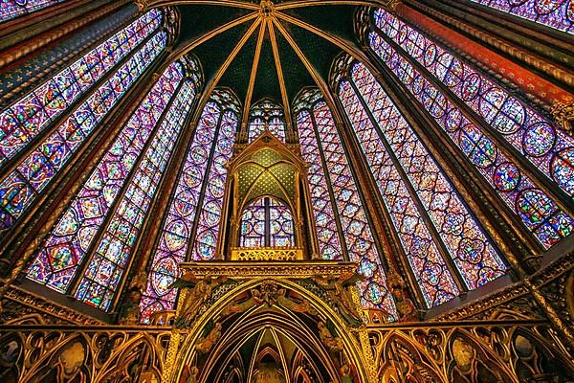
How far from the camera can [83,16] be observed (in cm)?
688

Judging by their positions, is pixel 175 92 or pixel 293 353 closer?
pixel 293 353

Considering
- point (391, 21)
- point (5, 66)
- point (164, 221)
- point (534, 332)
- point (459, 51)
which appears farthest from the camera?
point (391, 21)

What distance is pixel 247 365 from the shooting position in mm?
5273

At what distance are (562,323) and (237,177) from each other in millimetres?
5957

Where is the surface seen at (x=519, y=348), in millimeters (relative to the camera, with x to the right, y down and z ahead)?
(3294, 2212, 4516)

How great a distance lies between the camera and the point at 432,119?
8039 millimetres

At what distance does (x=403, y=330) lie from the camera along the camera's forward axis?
3.92 m

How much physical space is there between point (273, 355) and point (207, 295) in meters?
2.01

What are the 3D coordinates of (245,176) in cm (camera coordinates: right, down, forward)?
(-93, -33, 714)

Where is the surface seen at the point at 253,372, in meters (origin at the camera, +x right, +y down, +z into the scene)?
(-0.54, 2.97, 5.23)

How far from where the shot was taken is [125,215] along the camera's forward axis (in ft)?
26.6

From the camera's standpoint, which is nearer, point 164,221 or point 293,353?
point 293,353

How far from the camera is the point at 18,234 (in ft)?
18.1

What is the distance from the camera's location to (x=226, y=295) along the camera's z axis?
424cm

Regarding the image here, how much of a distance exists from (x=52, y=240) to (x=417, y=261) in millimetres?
8032

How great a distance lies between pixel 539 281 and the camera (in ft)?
16.6

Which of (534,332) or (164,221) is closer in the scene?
(534,332)

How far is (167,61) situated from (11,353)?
8676 mm

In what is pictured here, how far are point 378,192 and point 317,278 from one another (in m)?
5.31

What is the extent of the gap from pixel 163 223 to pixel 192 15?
8.32 m

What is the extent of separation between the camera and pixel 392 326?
13.0ft

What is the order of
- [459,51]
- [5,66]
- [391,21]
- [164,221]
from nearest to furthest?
[5,66]
[459,51]
[164,221]
[391,21]
